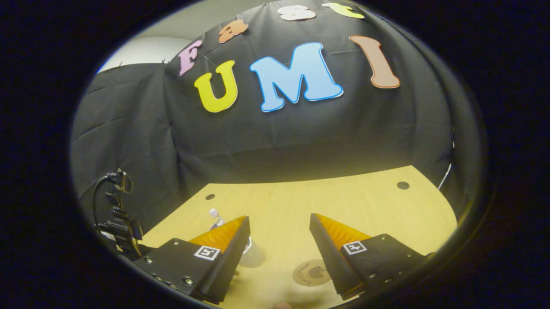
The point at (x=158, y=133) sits 75.2 cm from the camera.
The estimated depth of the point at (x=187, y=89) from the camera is 67.1 cm.
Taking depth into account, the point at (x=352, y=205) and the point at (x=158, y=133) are 126.2 cm apart.
